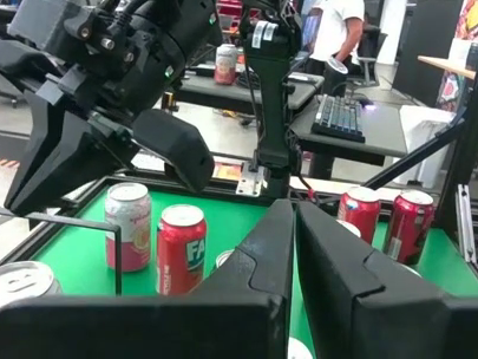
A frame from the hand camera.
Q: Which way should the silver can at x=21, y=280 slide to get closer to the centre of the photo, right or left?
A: right
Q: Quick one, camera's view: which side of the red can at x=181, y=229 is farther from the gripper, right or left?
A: left
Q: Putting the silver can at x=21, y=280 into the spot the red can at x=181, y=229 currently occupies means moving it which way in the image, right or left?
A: right
